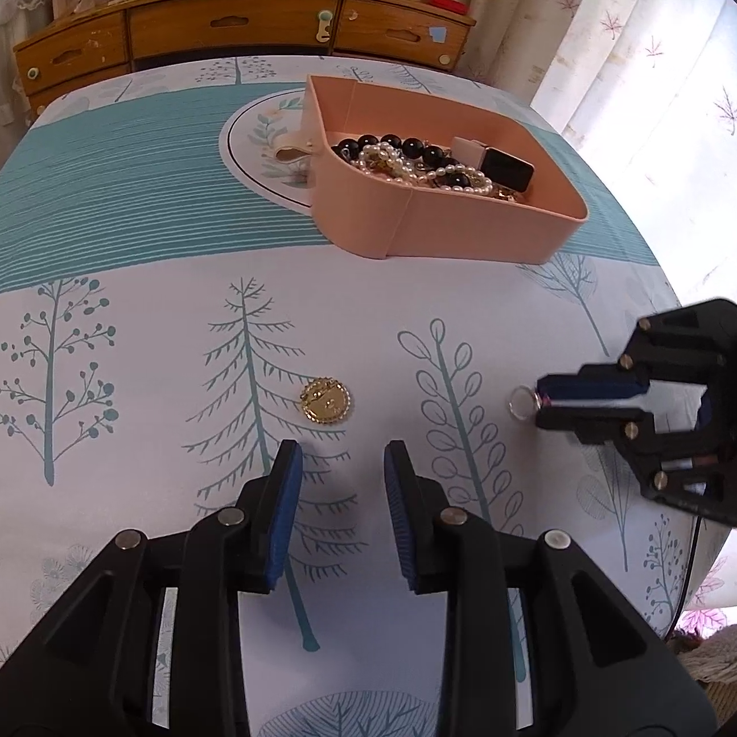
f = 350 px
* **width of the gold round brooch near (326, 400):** 2.0 centimetres
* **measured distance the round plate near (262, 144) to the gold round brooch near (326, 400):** 18.7 centimetres
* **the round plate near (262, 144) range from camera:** 20.8 centimetres
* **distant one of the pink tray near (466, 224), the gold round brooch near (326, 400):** the pink tray
